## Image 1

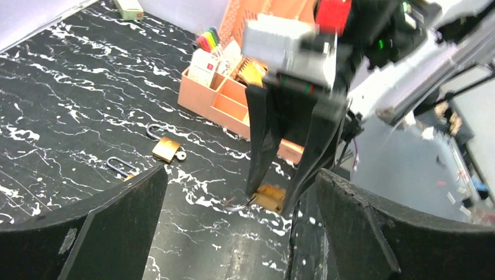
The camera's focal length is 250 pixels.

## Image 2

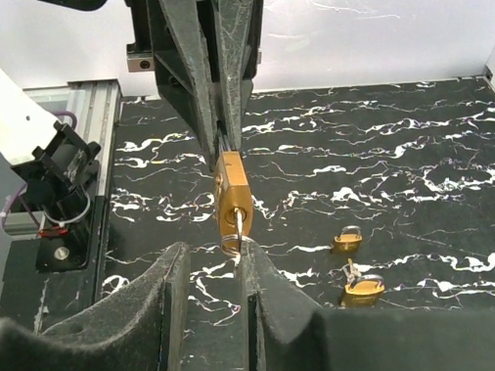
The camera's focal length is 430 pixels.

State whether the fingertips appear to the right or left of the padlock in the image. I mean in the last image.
left
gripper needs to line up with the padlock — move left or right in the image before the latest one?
left
